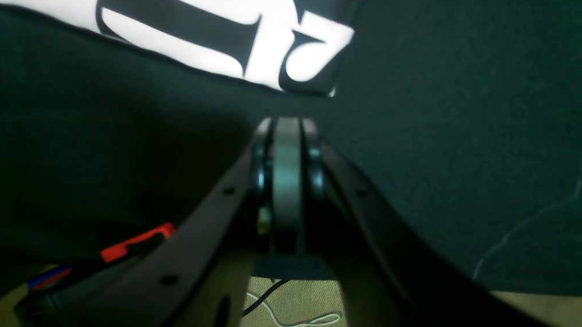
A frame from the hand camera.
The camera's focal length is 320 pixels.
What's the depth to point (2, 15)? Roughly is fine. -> 18 cm
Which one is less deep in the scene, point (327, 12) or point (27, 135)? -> point (327, 12)
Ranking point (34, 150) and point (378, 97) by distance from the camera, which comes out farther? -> point (34, 150)
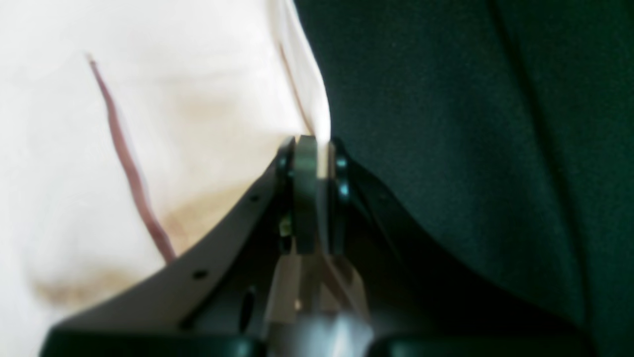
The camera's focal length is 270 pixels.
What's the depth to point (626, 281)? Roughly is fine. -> 13 cm
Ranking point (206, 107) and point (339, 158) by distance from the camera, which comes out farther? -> point (206, 107)
